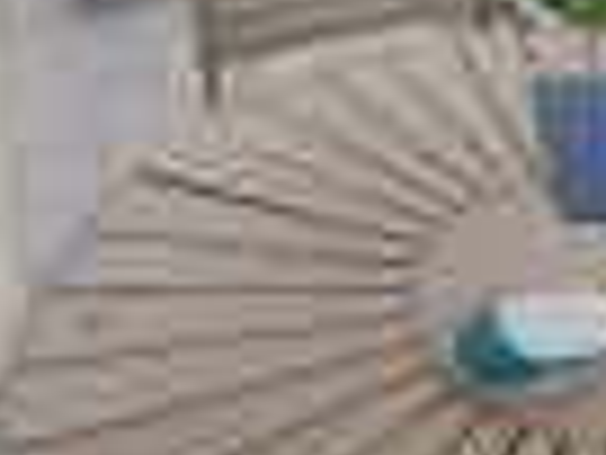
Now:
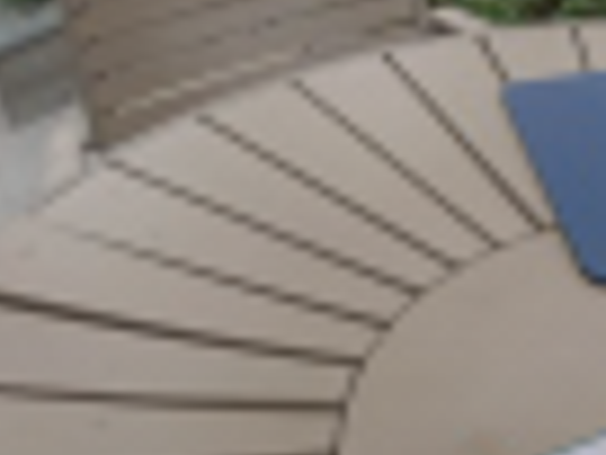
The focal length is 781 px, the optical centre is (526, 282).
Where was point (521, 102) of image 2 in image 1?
[542, 92]
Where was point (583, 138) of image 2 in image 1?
[577, 124]
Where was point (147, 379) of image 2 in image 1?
[296, 243]
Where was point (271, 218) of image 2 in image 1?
[372, 153]
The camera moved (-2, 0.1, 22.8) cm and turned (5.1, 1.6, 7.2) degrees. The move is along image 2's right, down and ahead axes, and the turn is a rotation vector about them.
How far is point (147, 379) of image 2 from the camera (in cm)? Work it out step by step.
Match in image 1: (296, 243)
Lens distortion: too large to triangulate
Depth by eye ≈ 28.3 cm
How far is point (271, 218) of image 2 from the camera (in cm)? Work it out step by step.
Match in image 1: (372, 153)
Lens distortion: too large to triangulate
Depth by eye ≈ 37.3 cm
